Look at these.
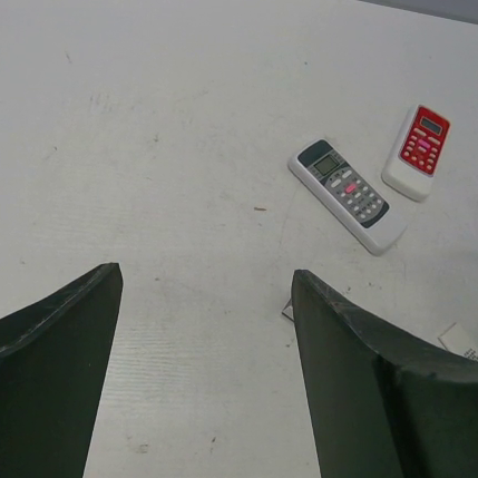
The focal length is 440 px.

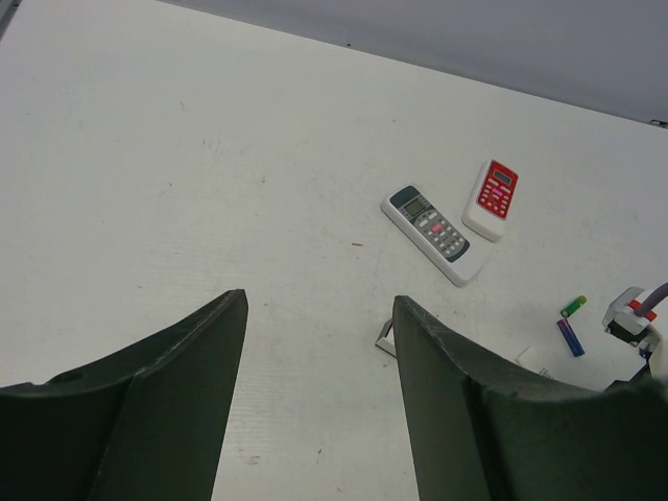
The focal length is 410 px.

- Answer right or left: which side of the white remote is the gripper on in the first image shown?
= left
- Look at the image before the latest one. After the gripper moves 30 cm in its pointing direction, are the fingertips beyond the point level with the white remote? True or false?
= true
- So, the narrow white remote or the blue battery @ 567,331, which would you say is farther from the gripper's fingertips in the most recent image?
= blue battery
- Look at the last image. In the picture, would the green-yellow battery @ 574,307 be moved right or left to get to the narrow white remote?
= left
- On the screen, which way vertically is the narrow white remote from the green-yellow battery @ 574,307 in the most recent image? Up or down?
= up
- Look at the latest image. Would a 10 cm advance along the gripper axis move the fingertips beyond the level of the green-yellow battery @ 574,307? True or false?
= false
